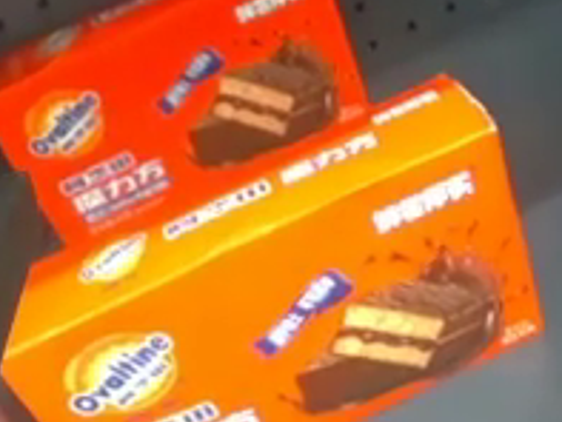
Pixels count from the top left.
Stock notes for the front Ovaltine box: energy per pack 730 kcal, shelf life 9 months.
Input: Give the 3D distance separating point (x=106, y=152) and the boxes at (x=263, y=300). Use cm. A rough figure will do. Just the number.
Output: 19
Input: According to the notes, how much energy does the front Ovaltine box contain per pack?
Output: 730 kcal
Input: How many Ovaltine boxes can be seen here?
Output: Two boxes
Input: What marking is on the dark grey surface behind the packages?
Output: The dark grey surface is marked with small, dark, evenly spaced dots that look like holes.
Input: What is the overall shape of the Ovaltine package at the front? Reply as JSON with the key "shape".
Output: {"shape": "rectangular box"}
